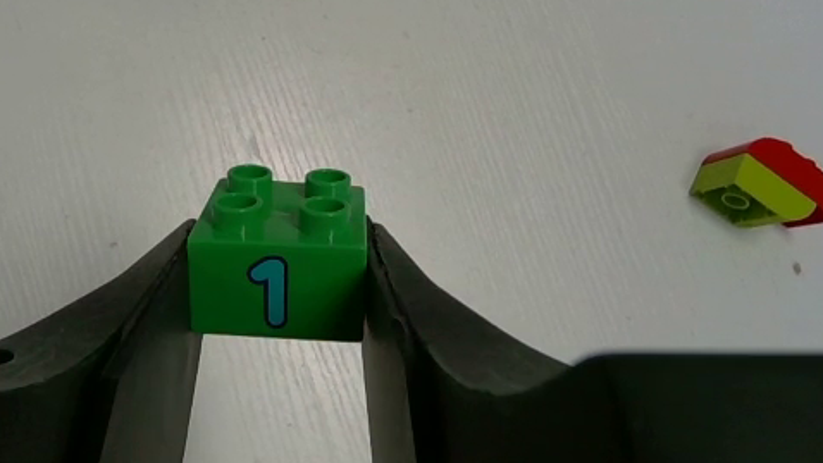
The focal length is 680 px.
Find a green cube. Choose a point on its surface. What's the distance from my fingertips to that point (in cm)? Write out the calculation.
Where the fingertips would meet: pixel (283, 238), depth ≈ 14.9 cm
Green cube: pixel (278, 240), depth ≈ 12.0 cm
Ahead = object depth - fingertip depth = 12.0 - 14.9 = -2.9 cm
Right of the fingertips ≈ 0.0 cm
Down from the fingertips ≈ -0.3 cm
Straight-line distance = sqrt(ahead^2 + right^2 + down^2) = sqrt((-2.9)^2 + 0.0^2 + (-0.3)^2) = 2.9 cm
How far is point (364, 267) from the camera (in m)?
0.120
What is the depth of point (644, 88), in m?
0.379
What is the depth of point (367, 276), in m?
0.120
